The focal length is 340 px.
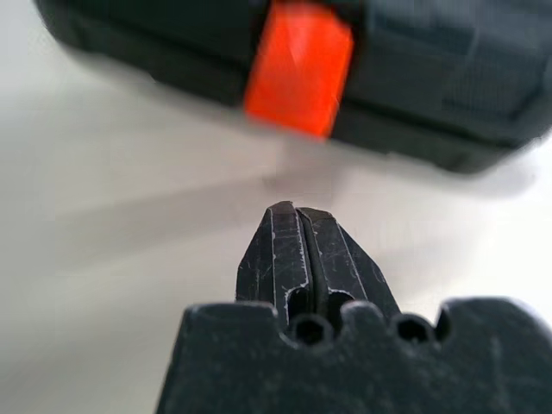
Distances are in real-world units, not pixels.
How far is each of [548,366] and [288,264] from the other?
4.3 centimetres

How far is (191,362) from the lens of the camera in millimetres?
51

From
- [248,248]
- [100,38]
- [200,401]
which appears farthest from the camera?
[100,38]

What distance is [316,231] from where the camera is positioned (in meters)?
0.08

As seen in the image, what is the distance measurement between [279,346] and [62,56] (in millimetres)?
158

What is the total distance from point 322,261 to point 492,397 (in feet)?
0.12

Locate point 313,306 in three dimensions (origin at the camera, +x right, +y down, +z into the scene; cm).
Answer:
(0.8, 2.0, 6.7)

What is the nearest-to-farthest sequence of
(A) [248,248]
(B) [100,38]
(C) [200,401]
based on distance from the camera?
(C) [200,401] < (A) [248,248] < (B) [100,38]

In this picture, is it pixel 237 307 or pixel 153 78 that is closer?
pixel 237 307

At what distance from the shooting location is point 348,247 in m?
0.08

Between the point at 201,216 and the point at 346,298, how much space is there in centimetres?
7.6

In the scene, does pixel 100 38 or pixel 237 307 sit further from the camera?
pixel 100 38

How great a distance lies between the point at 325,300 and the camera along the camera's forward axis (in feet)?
0.21

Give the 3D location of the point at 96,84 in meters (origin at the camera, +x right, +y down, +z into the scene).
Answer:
(-0.074, -0.051, 0.144)

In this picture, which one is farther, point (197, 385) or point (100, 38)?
point (100, 38)

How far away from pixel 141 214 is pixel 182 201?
15mm

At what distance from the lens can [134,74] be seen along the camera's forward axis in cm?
15.1

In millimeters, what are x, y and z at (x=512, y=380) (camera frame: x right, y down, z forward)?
(33, 24, 45)

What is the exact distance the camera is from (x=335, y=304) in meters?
0.06

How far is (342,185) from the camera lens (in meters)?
0.15

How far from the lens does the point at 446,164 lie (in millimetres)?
164

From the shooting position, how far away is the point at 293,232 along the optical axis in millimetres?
79

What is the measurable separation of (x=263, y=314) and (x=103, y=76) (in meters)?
0.14
